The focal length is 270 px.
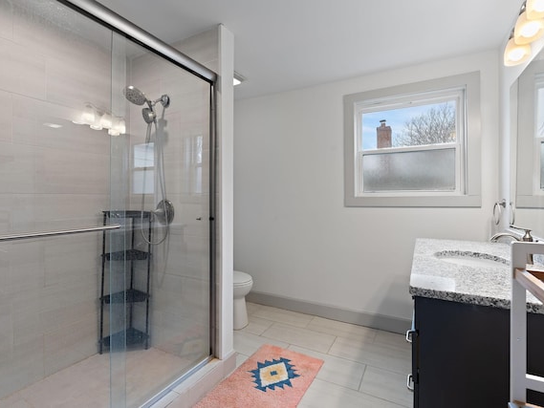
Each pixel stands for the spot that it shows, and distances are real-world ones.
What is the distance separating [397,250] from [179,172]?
1.88 m

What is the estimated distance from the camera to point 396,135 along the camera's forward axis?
245 cm

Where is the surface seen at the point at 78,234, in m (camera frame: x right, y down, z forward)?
(-1.21, 0.19, 1.70)

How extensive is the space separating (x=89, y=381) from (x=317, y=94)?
2.81 metres

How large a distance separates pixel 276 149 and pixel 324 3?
1460 millimetres

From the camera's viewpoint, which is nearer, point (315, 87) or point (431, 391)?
point (431, 391)

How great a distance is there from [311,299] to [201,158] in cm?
177

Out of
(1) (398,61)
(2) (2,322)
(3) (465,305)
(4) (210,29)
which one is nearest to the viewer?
(3) (465,305)

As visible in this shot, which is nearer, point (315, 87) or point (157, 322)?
point (157, 322)

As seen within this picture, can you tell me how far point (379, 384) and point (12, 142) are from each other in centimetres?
251

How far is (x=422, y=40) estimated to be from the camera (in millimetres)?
1917

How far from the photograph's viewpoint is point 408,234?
230 centimetres

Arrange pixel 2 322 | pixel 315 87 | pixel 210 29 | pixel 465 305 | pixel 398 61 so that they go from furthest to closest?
pixel 315 87 → pixel 398 61 → pixel 210 29 → pixel 2 322 → pixel 465 305

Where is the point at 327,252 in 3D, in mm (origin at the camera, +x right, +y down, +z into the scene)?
(538, 472, 2630)

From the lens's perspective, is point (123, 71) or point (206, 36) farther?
point (206, 36)

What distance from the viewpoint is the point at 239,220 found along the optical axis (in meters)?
3.14

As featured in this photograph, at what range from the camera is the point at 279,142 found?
286 centimetres

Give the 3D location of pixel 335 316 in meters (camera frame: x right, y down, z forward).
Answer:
(0.60, 1.07, 2.57)

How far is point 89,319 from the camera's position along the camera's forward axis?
1733 millimetres

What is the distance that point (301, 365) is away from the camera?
1.89 metres

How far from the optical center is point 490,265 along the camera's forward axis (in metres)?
1.48

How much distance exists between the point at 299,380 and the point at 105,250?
146cm

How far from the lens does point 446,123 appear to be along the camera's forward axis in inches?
89.8
